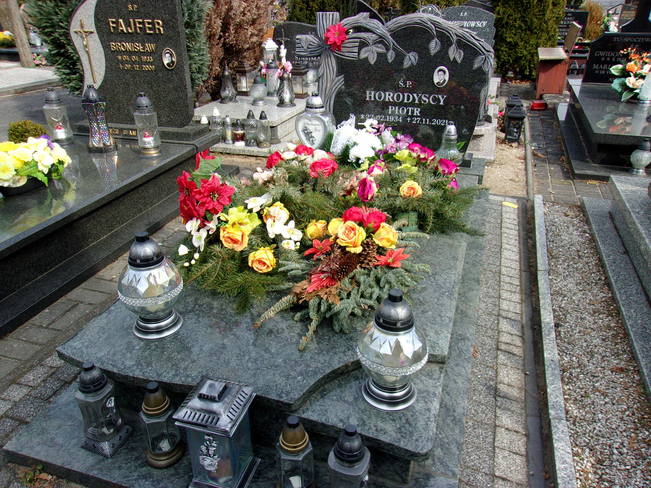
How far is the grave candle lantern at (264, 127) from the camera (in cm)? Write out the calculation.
Edge pixels: (263, 110), (263, 148)
Real size ≈ 31.3 cm
Size in the image = 148 − 110 = 38 px
Focal length ≈ 510 px
Distance = focal length × real size ÷ size in the image = 510 × 31.3 ÷ 38 = 420.1 cm
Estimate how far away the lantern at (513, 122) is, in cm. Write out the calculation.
Edge pixels: (517, 106), (508, 143)
Real size ≈ 33.4 cm
Size in the image = √((517 − 508)² + (143 − 106)²) = 38 px
Distance = focal length × real size ÷ size in the image = 510 × 33.4 ÷ 38 = 448.3 cm
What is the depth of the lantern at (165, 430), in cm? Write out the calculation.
Edge pixels: (153, 381), (167, 467)
Real size ≈ 24.6 cm
Size in the image = √((167 − 153)² + (467 − 381)²) = 87 px
Distance = focal length × real size ÷ size in the image = 510 × 24.6 ÷ 87 = 144.2 cm
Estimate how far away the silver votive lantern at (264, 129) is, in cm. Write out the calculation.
Edge pixels: (264, 110), (263, 148)
Real size ≈ 30.9 cm
Size in the image = √((264 − 263)² + (148 − 110)²) = 38 px
Distance = focal length × real size ÷ size in the image = 510 × 30.9 ÷ 38 = 414.7 cm
